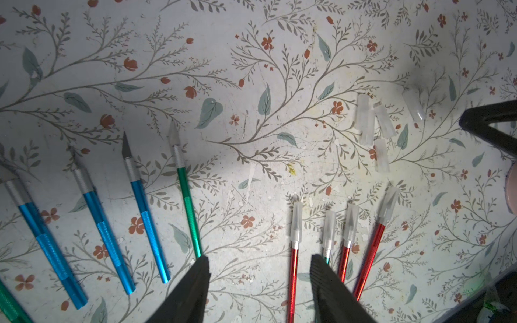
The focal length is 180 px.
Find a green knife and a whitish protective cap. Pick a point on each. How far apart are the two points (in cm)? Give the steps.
Green knife: at (175, 143), depth: about 17.2 cm
Whitish protective cap: at (392, 194), depth: about 23.1 cm
Gap in the image plane: about 25.6 cm
Depth gap = 23.1 - 17.2 = 5.9 cm
Distance = sqrt(gap in the image plane^2 + depth gap^2) = sqrt(25.6^2 + 5.9^2) = 26.3 cm
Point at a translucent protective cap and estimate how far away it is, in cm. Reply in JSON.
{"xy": [352, 212], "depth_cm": 21.6}
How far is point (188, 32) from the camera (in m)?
0.177
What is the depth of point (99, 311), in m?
0.163
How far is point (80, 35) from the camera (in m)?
0.157
